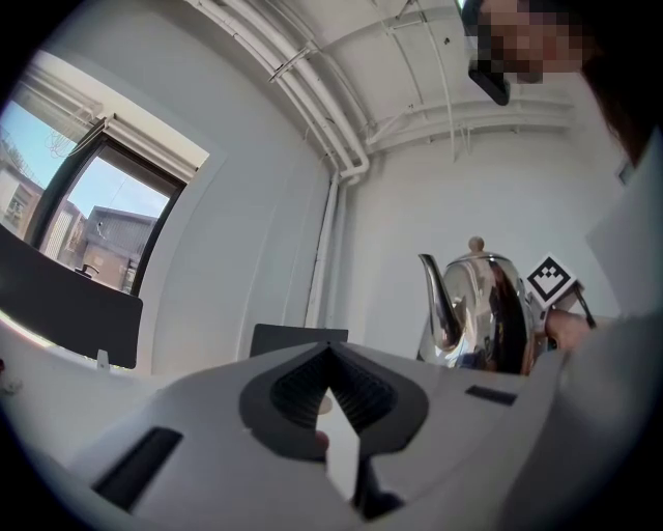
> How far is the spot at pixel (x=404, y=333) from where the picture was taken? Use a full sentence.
The estimated depth of the spot at pixel (x=404, y=333) from the camera is 1.22 m.
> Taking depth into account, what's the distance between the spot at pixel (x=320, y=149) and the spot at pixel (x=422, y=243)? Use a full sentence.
Taking depth into account, the spot at pixel (x=320, y=149) and the spot at pixel (x=422, y=243) are 1.46 m apart.
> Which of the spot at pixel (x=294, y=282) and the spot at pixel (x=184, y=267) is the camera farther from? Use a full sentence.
Comparing the spot at pixel (x=294, y=282) with the spot at pixel (x=184, y=267), the object at greater depth is the spot at pixel (x=294, y=282).
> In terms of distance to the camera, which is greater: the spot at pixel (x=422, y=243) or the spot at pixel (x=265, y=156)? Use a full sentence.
Comparing how far the spot at pixel (x=422, y=243) and the spot at pixel (x=265, y=156) are from the camera, the farther is the spot at pixel (x=422, y=243).
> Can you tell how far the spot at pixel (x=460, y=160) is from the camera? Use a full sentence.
Measured from the camera, the spot at pixel (x=460, y=160) is 1.36 m away.
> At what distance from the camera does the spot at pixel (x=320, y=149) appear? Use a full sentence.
The spot at pixel (x=320, y=149) appears at a camera distance of 1.49 m.
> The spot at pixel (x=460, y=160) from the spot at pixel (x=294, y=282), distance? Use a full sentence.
The segment joining the spot at pixel (x=460, y=160) and the spot at pixel (x=294, y=282) has a length of 2.33 m.
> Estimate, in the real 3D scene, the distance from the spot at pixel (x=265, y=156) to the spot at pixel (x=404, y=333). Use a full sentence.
A string stretched from the spot at pixel (x=265, y=156) to the spot at pixel (x=404, y=333) would measure 1.79 m.
